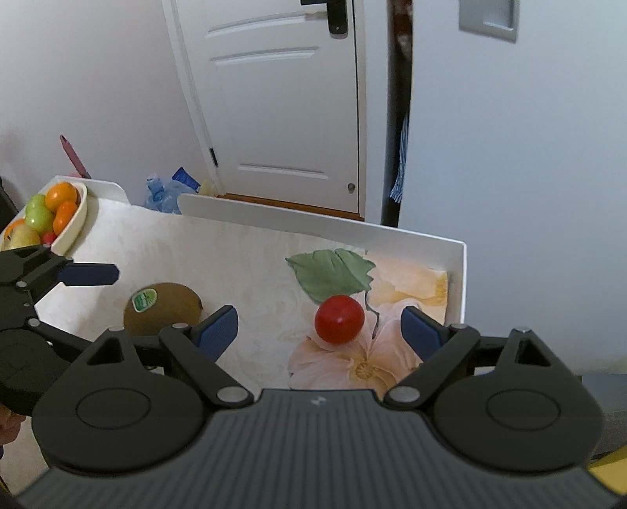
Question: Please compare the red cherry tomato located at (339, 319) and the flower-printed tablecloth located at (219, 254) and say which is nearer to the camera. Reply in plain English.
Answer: Of the two, the red cherry tomato located at (339, 319) and the flower-printed tablecloth located at (219, 254), the one nearest the camera is the red cherry tomato.

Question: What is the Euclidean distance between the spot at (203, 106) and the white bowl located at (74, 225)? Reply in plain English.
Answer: The spot at (203, 106) and the white bowl located at (74, 225) are 1142 millimetres apart.

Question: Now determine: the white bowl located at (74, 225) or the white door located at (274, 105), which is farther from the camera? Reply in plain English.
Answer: Of the white bowl located at (74, 225) and the white door located at (274, 105), the camera is farther from the white door.

